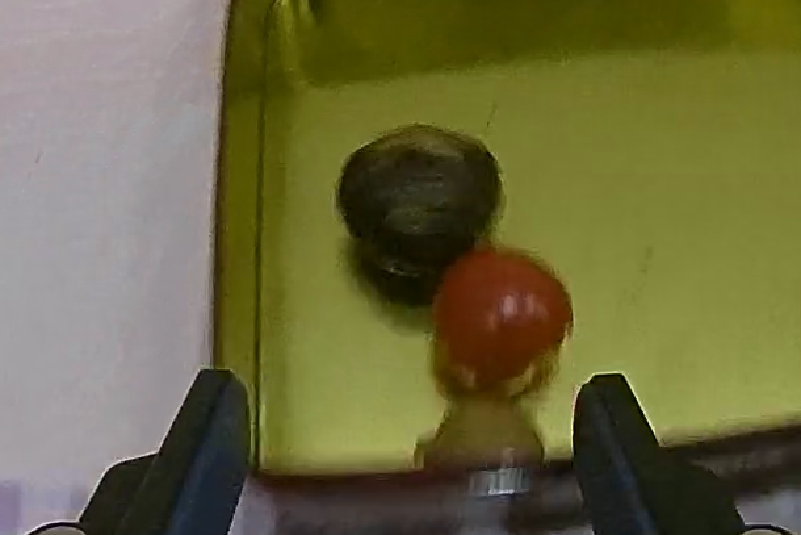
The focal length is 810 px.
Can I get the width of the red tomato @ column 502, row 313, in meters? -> Around 0.029 meters, I'd say.
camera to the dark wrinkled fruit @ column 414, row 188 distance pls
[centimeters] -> About 18.6 centimeters.
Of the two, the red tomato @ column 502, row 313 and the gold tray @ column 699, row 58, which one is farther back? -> The more distant is the gold tray.
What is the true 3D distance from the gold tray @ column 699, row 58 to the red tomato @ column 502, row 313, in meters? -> 0.123 meters or so.
